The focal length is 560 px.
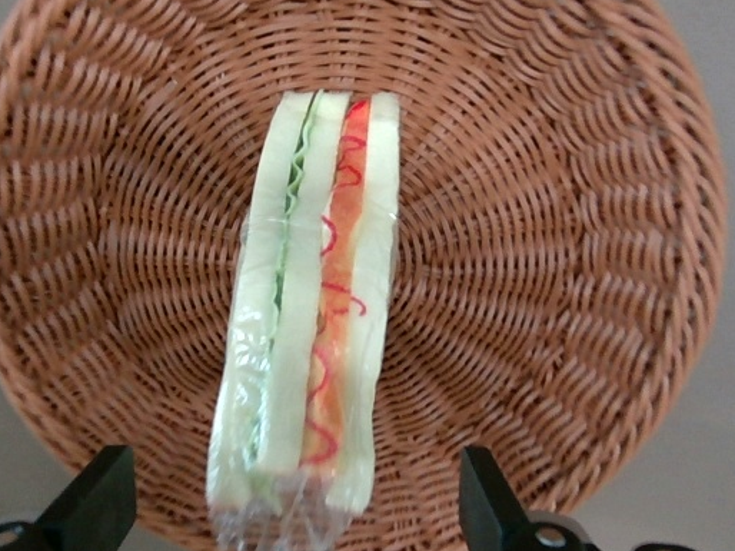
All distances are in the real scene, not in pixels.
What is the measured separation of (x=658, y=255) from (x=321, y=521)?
163 mm

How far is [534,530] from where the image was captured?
0.353ft

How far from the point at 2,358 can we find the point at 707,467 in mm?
354

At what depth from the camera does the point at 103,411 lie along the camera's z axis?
25.0cm

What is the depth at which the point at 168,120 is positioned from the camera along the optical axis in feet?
0.761

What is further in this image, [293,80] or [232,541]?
[293,80]

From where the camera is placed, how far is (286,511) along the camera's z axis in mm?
174

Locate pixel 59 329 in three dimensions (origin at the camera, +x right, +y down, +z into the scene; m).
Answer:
(-0.136, 0.024, 0.238)

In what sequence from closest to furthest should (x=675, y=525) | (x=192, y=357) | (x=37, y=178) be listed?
1. (x=37, y=178)
2. (x=192, y=357)
3. (x=675, y=525)

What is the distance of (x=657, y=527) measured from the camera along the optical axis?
32.0 centimetres

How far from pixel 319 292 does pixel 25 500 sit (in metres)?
0.251

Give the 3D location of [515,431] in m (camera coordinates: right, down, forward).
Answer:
(0.071, 0.075, 0.268)

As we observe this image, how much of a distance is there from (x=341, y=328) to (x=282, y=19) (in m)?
0.129

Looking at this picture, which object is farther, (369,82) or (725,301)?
(725,301)

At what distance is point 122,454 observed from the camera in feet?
0.456

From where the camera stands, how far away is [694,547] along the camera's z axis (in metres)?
0.325

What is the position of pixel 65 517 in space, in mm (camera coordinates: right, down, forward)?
(-62, 50, 111)

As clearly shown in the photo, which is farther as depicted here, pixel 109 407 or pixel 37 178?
pixel 109 407

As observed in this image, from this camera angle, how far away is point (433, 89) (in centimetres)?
23.3

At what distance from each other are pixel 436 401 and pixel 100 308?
0.169 meters

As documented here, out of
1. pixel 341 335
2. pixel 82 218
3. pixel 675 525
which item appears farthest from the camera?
pixel 675 525

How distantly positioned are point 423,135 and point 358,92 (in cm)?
3.4

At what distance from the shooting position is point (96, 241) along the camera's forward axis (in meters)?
0.248
